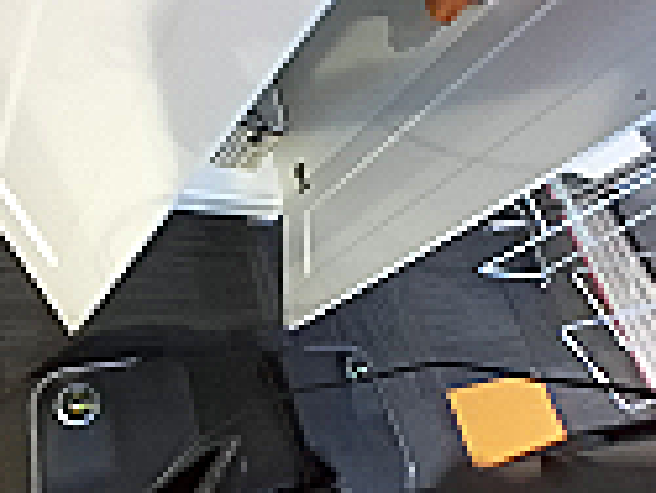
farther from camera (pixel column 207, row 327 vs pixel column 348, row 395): Pixel column 207, row 327
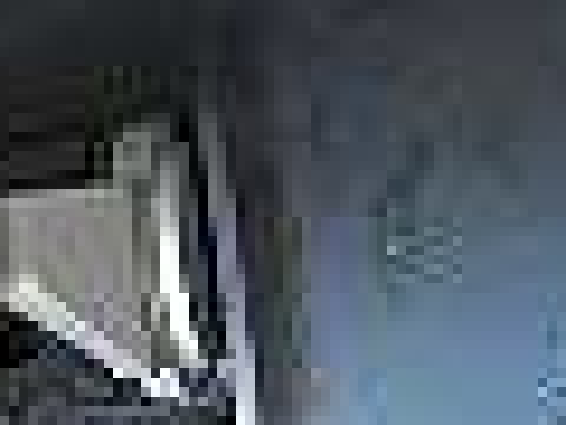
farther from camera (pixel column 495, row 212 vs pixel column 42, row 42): Pixel column 42, row 42
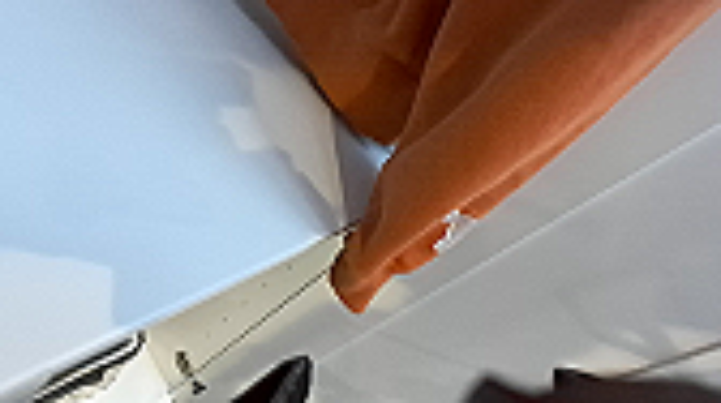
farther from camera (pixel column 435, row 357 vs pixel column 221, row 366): Pixel column 221, row 366
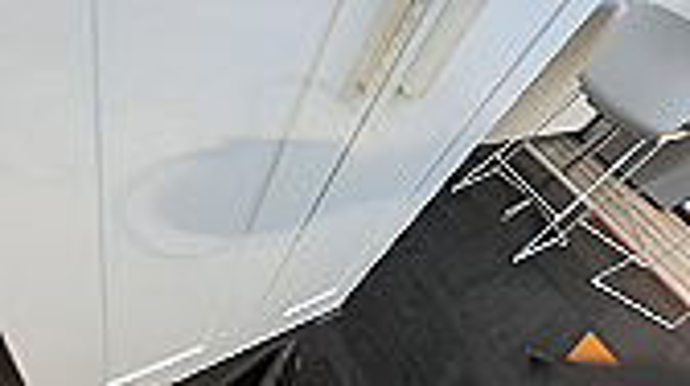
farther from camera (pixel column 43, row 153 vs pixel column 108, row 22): Pixel column 43, row 153
